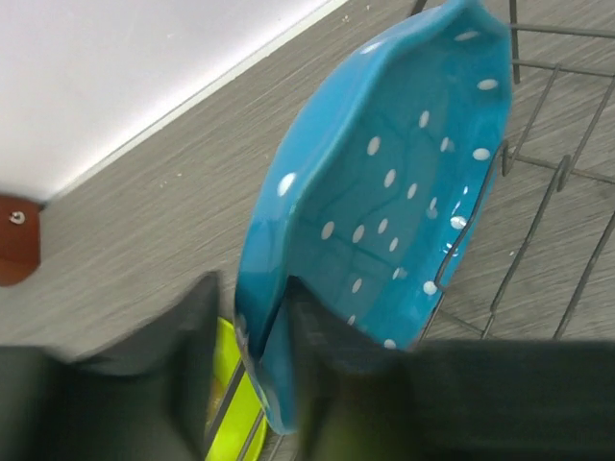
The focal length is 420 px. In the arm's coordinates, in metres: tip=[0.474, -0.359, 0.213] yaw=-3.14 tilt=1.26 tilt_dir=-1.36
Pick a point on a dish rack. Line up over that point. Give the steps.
Dish rack: pixel (562, 168)
Where the gripper would land: (389, 327)
Error right in the picture ≈ 0.121 m
Error up in the picture ≈ 0.092 m
Picture right, in the arm's axes = (cos(yaw), sin(yaw)) = (cos(-3.14), sin(-3.14)) = (-1.000, -0.002)
Picture up, in the arm's axes = (-sin(yaw), cos(yaw)) = (0.002, -1.000)
Move = error right × picture right + error up × picture up = 0.121 × (-1.000, -0.002) + 0.092 × (0.002, -1.000) = (-0.121, -0.092) m
New position = tip + move = (0.474, -0.359) + (-0.121, -0.092) = (0.353, -0.451) m
Distance to move = √((-0.121)² + (-0.092)²) = 0.152 m
Lined up already (within 0.02 m)? 0.152 ≥ 0.02, so no
